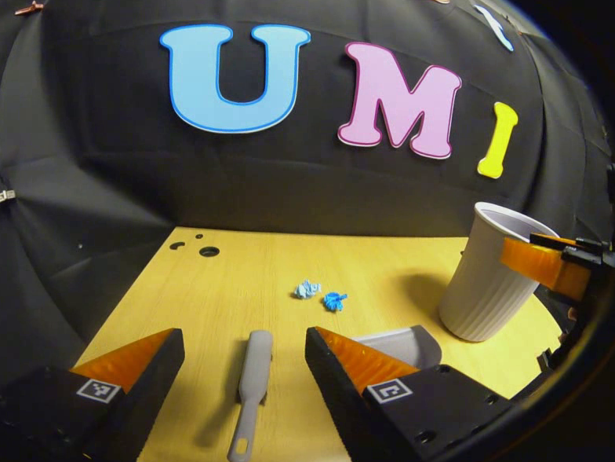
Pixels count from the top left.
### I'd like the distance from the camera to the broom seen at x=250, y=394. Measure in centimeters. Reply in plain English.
From the viewpoint of this photo, the broom seen at x=250, y=394 is 23.3 centimeters away.

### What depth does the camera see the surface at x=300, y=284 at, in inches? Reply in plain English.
In camera coordinates, the surface at x=300, y=284 has a depth of 20.8 inches.

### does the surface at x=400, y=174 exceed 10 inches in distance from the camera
Yes.

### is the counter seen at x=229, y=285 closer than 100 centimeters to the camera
Yes.

